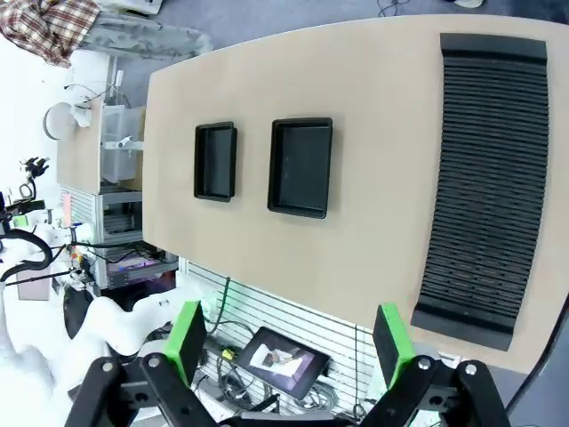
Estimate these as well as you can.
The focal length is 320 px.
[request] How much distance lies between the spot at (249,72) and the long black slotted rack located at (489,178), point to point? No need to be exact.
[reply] Close to 566 millimetres.
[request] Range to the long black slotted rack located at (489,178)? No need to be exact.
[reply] Close to 412 millimetres.
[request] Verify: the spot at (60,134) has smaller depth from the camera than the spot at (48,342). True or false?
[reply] true
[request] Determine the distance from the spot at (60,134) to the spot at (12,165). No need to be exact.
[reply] About 1330 millimetres apart.
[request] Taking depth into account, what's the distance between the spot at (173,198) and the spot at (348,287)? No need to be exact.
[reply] About 594 millimetres apart.
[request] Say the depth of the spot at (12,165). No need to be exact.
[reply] 2286 millimetres from the camera.
